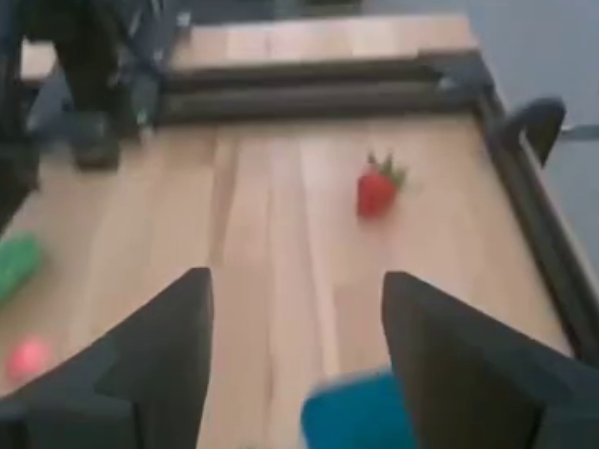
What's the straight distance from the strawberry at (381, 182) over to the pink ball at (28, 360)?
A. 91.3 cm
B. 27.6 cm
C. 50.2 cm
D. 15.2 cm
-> B
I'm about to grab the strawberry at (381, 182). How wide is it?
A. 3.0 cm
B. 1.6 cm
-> A
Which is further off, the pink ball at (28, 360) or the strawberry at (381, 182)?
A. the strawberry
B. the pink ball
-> A
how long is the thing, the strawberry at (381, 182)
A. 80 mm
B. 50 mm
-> B
